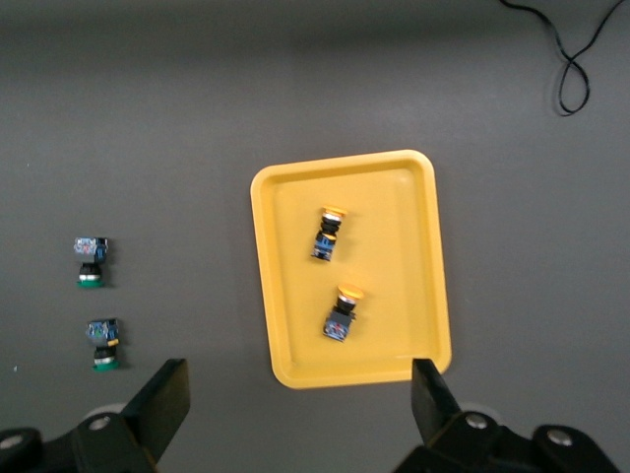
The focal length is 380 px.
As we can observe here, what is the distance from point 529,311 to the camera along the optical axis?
0.570 m

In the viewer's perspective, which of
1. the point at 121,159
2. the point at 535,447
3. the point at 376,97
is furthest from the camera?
the point at 121,159

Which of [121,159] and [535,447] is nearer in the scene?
[535,447]

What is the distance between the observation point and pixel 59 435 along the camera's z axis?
2.115 ft

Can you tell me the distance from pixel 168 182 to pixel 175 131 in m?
0.081

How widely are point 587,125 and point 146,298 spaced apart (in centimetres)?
72.0

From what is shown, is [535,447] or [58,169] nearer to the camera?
[535,447]

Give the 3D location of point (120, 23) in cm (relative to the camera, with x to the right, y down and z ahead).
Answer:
(-30.8, -33.5, 58.9)

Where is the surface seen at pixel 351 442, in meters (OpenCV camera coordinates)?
(0.055, 0.328, 0.606)

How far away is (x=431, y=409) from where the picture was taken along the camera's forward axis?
4.67 inches

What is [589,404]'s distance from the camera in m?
0.572

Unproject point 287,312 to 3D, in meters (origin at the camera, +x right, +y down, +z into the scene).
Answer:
(-0.046, 0.117, 0.596)

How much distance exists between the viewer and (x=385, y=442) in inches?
23.67

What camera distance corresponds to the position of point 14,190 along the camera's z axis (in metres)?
0.622

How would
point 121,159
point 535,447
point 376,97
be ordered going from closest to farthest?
1. point 535,447
2. point 376,97
3. point 121,159

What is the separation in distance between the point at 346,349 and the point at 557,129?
452 mm

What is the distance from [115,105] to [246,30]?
239 mm

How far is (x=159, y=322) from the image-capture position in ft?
2.024

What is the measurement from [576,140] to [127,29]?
69.8 cm

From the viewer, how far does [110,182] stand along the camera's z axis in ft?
1.993

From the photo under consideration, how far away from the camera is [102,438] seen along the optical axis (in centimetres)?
9.8

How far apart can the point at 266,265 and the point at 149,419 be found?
17.66 inches

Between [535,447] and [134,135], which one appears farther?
[134,135]
